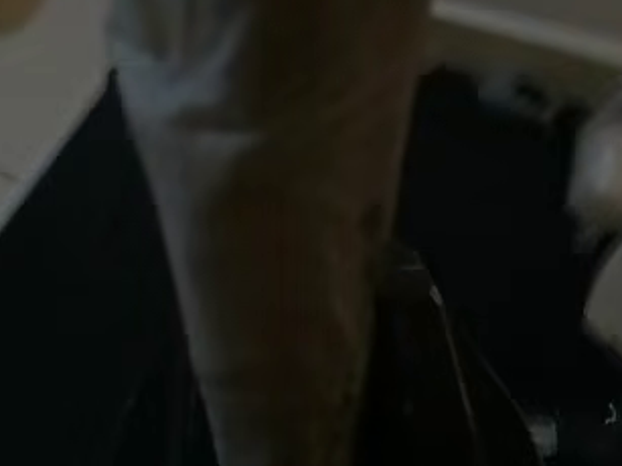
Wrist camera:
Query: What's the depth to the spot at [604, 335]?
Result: 714 mm
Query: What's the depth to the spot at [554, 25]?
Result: 770 mm
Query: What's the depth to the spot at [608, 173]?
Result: 735 mm
